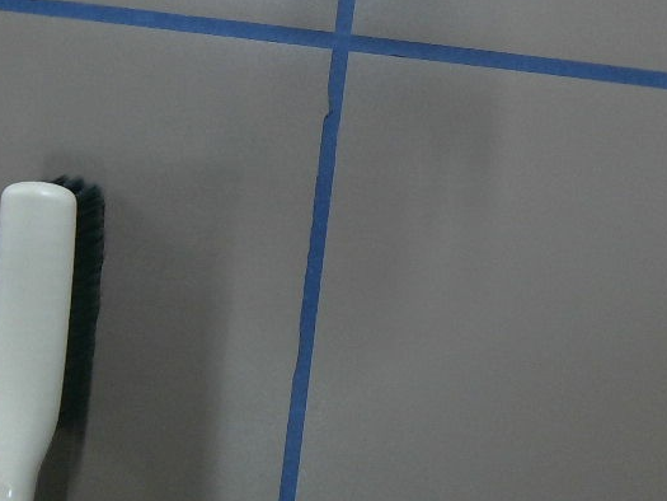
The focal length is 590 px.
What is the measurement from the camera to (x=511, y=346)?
367 mm

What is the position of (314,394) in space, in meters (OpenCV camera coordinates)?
(-0.012, 0.088, 0.362)

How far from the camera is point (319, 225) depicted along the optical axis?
14.06 inches

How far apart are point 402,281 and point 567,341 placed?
108mm

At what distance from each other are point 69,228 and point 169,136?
0.080m

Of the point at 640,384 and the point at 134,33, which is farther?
the point at 640,384

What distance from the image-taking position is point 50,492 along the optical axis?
1.172 feet

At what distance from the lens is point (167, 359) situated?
1.172 ft

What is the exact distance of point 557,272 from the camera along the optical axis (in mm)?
366

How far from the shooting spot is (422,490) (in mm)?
368

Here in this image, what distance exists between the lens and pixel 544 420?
1.215 feet

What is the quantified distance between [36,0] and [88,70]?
0.051 meters

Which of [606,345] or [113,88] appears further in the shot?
[606,345]

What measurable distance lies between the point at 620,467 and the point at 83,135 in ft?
1.270

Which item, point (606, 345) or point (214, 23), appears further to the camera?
point (606, 345)

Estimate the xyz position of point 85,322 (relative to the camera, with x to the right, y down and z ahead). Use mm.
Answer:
(-151, 44, 353)

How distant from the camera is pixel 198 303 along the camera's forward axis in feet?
1.170

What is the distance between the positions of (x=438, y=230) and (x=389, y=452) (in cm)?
13.9

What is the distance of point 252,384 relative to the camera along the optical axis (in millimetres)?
361

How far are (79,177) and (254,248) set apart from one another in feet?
0.374

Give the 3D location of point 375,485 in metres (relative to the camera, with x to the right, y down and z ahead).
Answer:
(0.026, 0.144, 0.367)
